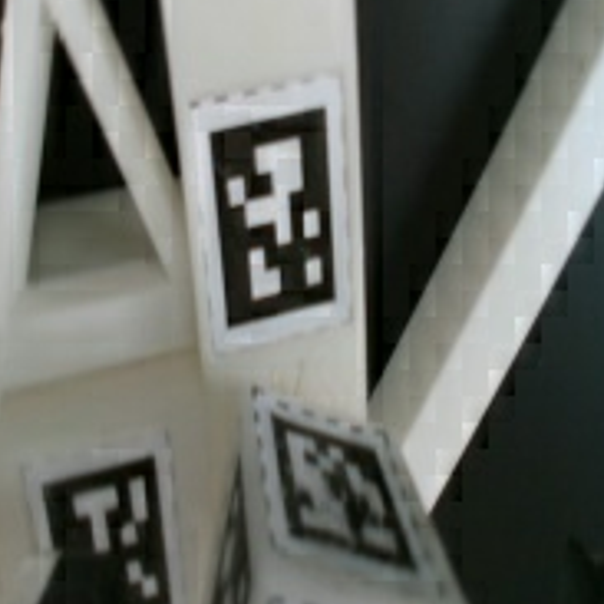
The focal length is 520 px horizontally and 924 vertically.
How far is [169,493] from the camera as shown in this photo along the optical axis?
9.8 centimetres

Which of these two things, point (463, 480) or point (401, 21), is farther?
point (463, 480)

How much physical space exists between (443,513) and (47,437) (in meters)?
0.181

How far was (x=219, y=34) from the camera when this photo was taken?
0.274 feet

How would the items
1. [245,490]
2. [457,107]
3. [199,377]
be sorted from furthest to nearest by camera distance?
[457,107] > [199,377] > [245,490]

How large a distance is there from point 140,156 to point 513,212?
0.135 meters

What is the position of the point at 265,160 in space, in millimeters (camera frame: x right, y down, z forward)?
(-6, -13, 88)

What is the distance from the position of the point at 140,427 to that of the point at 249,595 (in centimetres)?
3.9

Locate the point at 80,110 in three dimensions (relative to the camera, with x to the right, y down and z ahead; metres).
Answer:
(-0.074, -0.036, 0.176)

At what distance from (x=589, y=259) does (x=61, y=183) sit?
207mm

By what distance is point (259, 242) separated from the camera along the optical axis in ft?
0.296

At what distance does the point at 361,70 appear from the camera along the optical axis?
0.188 meters

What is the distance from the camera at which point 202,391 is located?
9.5 centimetres

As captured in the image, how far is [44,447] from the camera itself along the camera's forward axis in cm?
9.4

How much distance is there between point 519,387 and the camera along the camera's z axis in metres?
0.226

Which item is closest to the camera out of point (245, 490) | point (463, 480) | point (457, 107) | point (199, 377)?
point (245, 490)

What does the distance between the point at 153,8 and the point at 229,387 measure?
10.6cm

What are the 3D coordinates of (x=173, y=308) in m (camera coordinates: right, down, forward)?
(-0.024, 0.001, 0.099)

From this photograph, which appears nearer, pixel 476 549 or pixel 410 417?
pixel 410 417

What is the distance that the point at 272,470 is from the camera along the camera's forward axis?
7.4 centimetres

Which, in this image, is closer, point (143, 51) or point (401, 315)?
point (143, 51)

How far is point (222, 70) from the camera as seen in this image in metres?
0.085

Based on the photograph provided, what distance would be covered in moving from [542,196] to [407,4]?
0.060 meters
